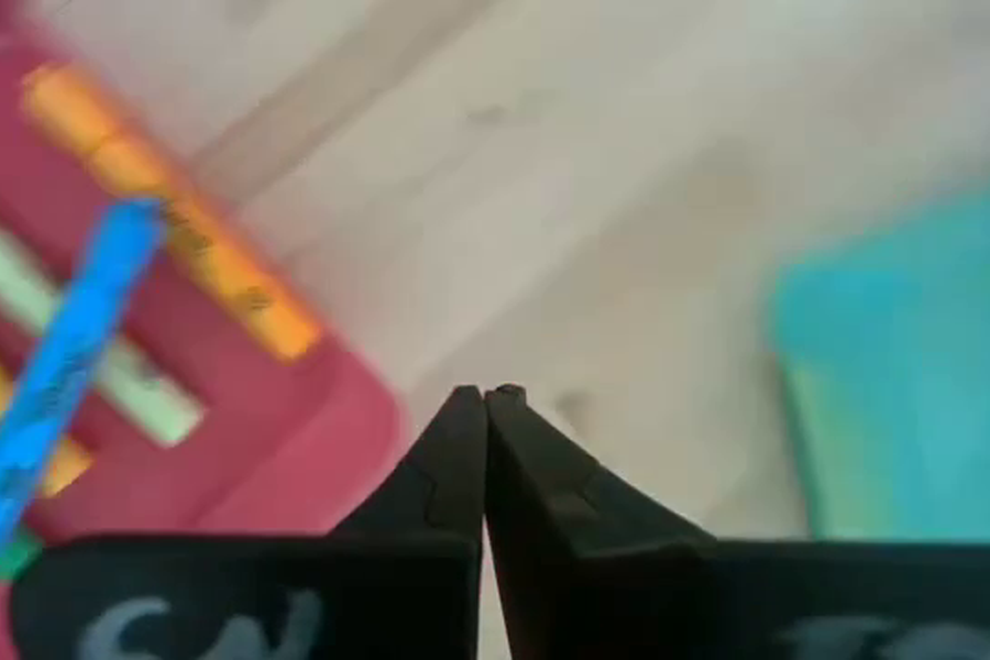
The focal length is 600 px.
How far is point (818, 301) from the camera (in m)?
0.268
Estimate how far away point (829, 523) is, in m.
0.286
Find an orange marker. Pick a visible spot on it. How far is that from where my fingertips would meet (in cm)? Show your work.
Where the fingertips would meet: at (478, 427), depth ~ 10.9 cm
Orange marker: at (76, 116), depth ~ 18.2 cm
Forward = object depth - fingertip depth = 18.2 - 10.9 = 7.3 cm
Right of the fingertips ~ -11.7 cm
Down from the fingertips ~ -8.3 cm
Straight-line distance = sqrt(forward**2 + right**2 + down**2) = sqrt(7.3**2 + (-11.7)**2 + (-8.3)**2) = 16.1 cm
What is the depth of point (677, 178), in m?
0.244
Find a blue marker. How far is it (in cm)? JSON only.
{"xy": [123, 244], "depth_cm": 17.7}
